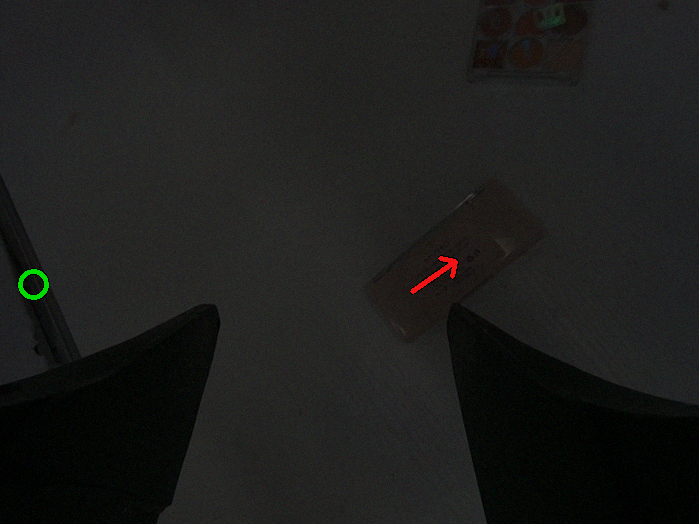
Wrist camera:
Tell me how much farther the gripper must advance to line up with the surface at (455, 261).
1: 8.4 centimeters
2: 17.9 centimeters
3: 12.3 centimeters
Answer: 1
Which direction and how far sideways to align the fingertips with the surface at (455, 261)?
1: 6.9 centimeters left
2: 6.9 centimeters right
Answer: 2
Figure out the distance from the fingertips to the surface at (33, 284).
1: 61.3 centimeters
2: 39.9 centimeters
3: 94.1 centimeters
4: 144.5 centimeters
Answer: 2
